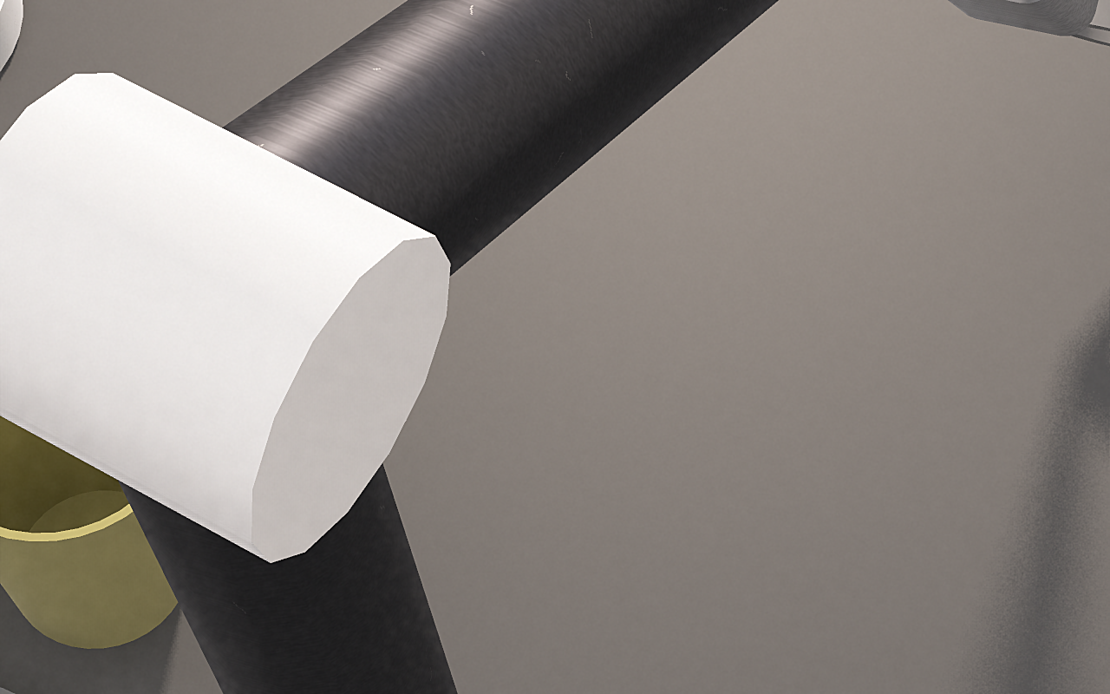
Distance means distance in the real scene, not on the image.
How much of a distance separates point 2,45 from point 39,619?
0.796ft

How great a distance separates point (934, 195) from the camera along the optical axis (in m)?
1.321

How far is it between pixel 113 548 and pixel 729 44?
1.099 ft

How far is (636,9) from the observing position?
75.6 centimetres

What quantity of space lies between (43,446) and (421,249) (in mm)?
626

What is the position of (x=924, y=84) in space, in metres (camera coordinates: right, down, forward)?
(0.137, -0.097, 1.345)

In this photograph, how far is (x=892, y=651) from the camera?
4.035 feet

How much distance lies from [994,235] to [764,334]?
0.093 meters

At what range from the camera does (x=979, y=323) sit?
129.3 centimetres

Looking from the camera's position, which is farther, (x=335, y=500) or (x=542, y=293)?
(x=542, y=293)

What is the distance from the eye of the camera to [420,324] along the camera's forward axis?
651 mm

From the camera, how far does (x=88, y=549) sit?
1.156 m

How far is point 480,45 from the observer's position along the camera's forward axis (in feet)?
2.331

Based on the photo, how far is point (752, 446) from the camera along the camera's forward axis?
127.2 cm

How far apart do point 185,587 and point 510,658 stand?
1.720 feet

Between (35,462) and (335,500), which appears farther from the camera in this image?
(35,462)

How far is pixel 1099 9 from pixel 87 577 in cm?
38.5

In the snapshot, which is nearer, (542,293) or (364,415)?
(364,415)

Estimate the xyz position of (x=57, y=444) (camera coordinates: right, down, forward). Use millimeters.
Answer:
(-89, 17, 649)

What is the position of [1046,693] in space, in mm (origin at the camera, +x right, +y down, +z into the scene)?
(165, 116, 1220)

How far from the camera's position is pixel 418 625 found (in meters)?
0.771
